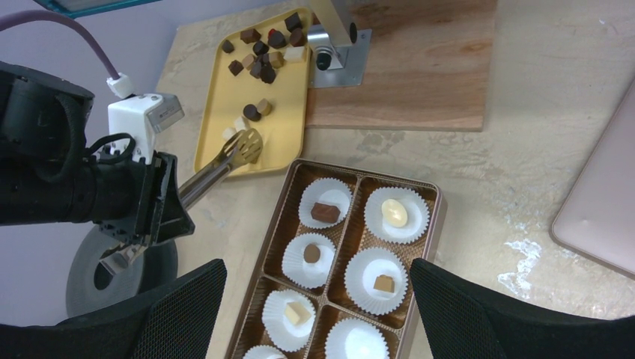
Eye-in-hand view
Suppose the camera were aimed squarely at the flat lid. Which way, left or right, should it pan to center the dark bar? Left
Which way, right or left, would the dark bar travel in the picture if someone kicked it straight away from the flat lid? Left
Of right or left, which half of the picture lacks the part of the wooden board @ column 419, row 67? Left
